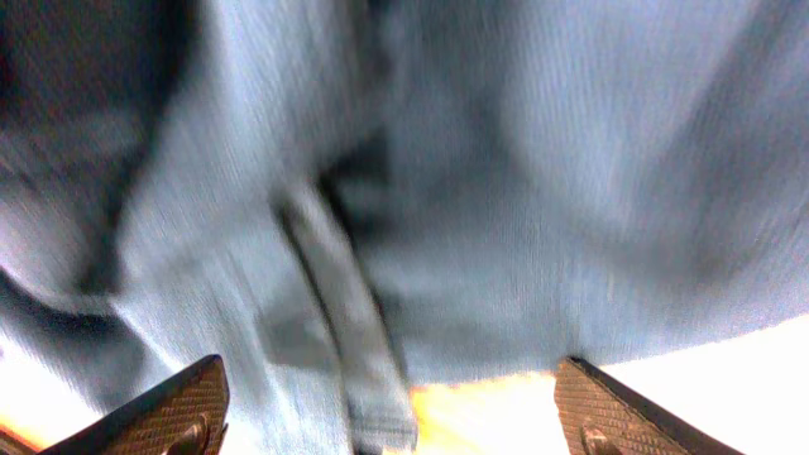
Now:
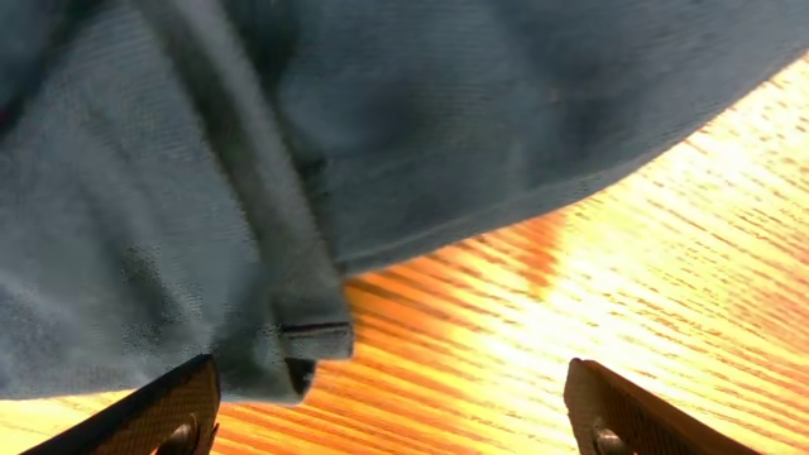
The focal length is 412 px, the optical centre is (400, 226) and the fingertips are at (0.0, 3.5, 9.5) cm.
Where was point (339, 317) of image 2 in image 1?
[407, 426]
